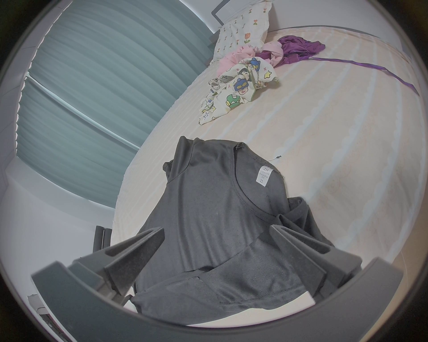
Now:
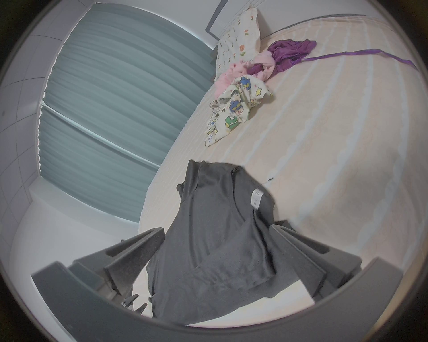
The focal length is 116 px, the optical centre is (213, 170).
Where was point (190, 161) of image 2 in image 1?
[182, 137]
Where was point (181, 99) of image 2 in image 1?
[172, 78]
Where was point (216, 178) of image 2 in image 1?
[214, 155]
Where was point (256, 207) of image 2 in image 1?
[263, 184]
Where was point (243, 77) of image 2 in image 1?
[253, 58]
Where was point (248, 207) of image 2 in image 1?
[252, 186]
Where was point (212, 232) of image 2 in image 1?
[208, 213]
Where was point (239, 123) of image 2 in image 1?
[241, 103]
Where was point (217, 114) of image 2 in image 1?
[214, 93]
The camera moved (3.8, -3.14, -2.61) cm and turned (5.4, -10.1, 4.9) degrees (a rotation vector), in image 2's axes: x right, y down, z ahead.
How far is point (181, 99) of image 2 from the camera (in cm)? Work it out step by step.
In image 1: (172, 78)
Lens distortion: too large to triangulate
Estimated depth ≈ 132.4 cm
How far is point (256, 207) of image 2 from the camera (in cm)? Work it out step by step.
In image 1: (263, 184)
Lens distortion: small
Corrected for the turn = (263, 184) rotated by (-5.4, 10.1, -4.9) degrees = (292, 191)
Parallax in x = 292 - 256 = 36 px
Pixels from centre = 292 - 213 = 79 px
Depth = (focal length * move right - pixels from centre * move ahead) / parallax = (116 * 3.8 - 79 * (-2.61)) / 36 = (440.8 - (-206.19)) / 36 = 646.99 / 36 = 18.0 cm
